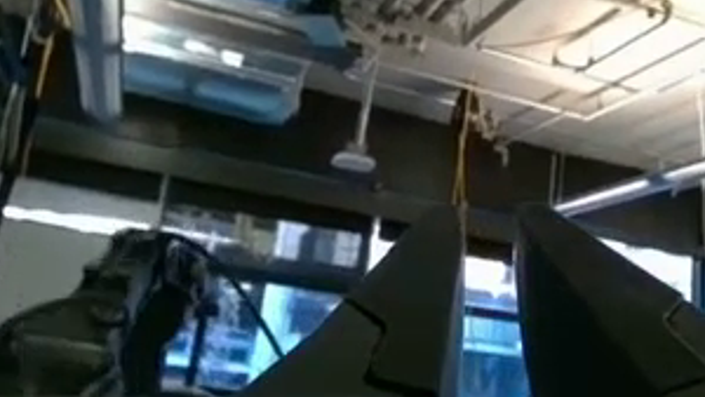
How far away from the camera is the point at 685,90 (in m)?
4.318

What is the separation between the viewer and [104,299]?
56.2 cm

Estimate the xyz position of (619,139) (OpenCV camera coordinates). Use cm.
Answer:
(184.7, -40.3, 510.1)

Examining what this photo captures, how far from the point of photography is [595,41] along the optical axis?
408.2 cm

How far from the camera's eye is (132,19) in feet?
14.379

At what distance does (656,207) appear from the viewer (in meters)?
5.255

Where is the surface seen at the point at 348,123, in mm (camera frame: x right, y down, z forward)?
(-12, -545, 5475)

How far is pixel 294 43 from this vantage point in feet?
14.414

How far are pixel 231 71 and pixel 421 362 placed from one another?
476.3cm

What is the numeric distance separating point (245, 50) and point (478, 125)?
1.737m

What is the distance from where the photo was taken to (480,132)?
5354 millimetres

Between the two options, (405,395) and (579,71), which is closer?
(405,395)

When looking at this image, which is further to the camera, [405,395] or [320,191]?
[320,191]

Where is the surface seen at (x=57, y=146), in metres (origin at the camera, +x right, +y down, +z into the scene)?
(-1.888, -0.349, 5.142)

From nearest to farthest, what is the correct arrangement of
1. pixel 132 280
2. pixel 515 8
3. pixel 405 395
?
1. pixel 405 395
2. pixel 132 280
3. pixel 515 8

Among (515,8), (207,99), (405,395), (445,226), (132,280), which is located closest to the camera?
(405,395)

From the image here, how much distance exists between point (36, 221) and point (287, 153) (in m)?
1.636

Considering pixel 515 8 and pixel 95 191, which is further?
pixel 95 191

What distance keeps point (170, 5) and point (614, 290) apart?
14.535ft

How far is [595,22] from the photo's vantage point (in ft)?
12.860

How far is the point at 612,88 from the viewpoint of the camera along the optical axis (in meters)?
4.476

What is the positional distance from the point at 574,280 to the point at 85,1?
388.2 cm

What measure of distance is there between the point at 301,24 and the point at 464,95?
52.44 inches
